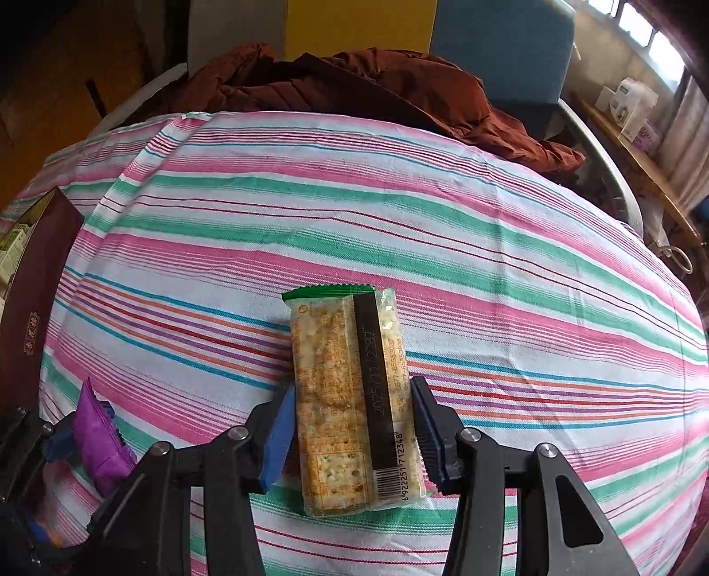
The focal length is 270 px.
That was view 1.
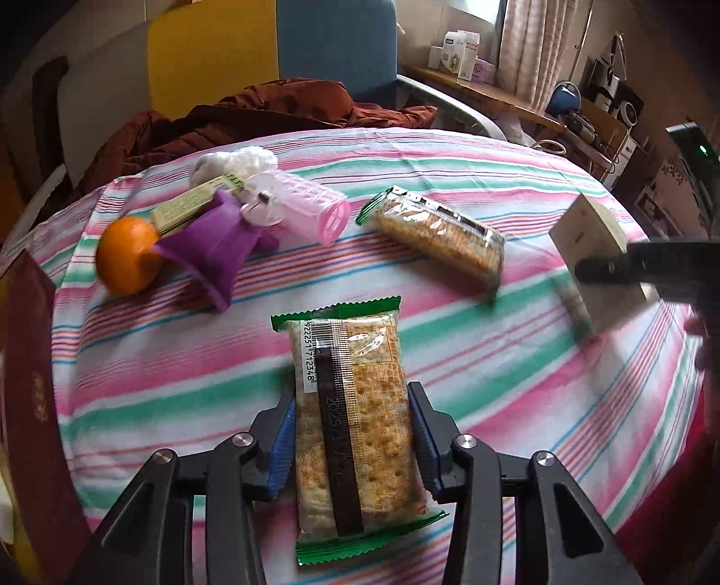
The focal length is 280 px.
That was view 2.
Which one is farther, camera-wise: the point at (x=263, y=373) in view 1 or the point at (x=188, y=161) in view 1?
the point at (x=188, y=161) in view 1

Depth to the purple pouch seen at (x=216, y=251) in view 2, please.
about 13.4 centimeters

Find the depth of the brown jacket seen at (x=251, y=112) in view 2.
about 31.1 centimeters

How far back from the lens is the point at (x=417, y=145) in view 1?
about 20.1 centimeters

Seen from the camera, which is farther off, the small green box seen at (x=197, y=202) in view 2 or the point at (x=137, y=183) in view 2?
the point at (x=137, y=183) in view 2

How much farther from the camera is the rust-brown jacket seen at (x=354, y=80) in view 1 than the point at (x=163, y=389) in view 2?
13.3 centimeters

